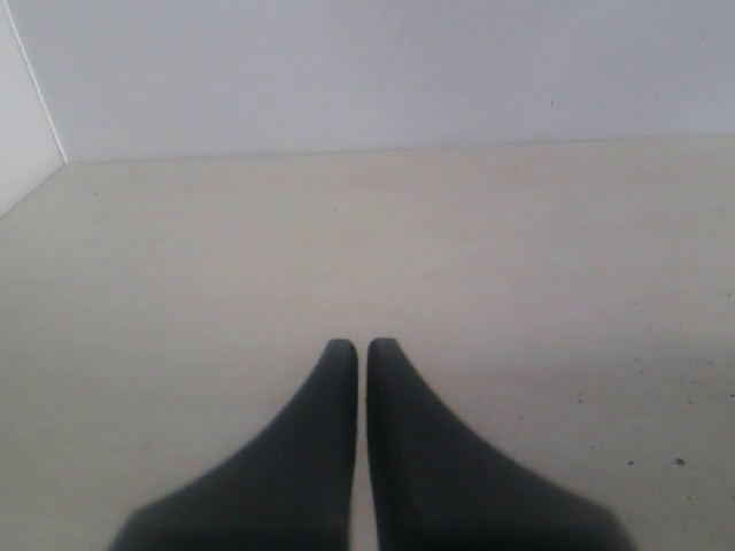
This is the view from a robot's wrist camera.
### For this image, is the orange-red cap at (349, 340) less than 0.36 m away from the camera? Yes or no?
No orange-red cap in this image

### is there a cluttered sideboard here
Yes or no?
No

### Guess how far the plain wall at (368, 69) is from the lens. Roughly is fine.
Roughly 0.61 m

